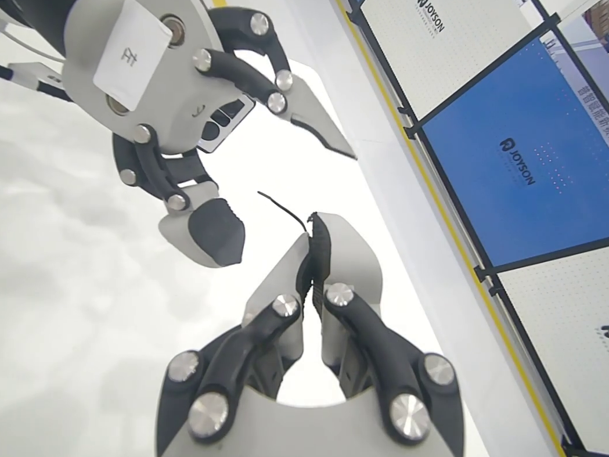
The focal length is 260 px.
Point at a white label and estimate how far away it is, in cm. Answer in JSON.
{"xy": [139, 40], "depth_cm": 10.5}
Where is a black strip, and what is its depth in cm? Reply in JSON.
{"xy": [549, 23], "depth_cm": 157.6}
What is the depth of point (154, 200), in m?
0.311
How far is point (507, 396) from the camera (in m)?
1.699
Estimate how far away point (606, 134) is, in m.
1.515
